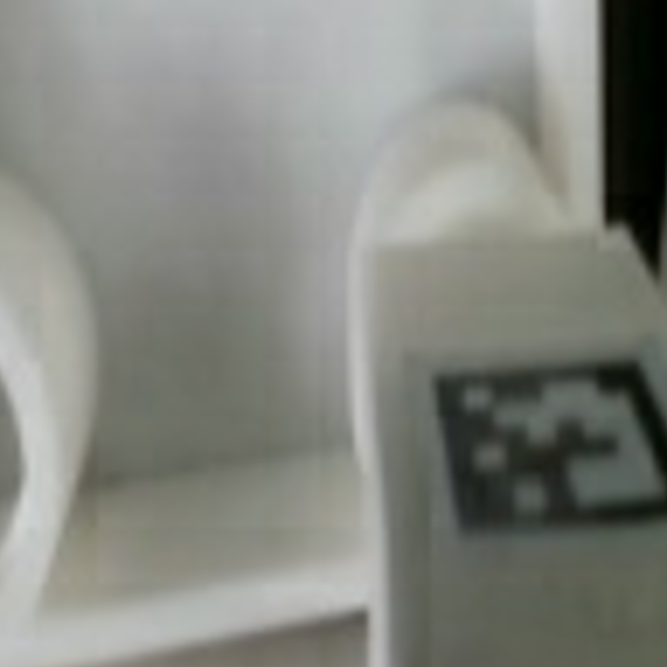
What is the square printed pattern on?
The pale, boxy upright piece
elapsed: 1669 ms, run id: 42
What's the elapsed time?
The elapsed time is 1669 ms.
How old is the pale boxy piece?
I can't tell its age from the photo.
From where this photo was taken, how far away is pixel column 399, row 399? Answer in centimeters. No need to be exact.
About 10cm.
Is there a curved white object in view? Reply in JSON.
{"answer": "yes"}
